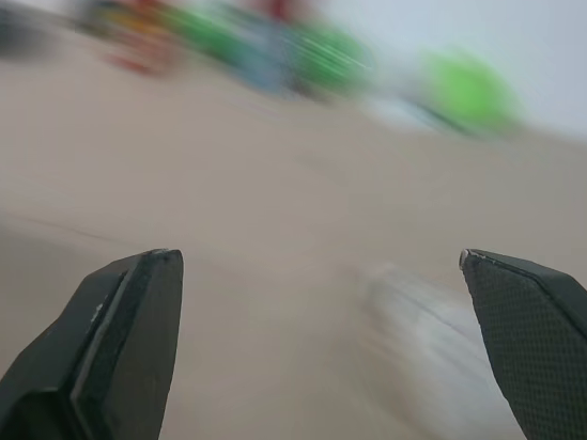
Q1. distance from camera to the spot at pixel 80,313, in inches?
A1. Approximately 2.5 inches.

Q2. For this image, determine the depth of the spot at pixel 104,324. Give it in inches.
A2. 2.4 inches or so.

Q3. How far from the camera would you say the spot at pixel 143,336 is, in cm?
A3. 6.9 centimetres or so.

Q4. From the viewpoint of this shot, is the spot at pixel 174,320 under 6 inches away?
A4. yes

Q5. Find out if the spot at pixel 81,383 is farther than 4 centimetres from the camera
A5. yes

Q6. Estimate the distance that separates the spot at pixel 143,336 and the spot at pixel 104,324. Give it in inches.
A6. Just about 0.4 inches.

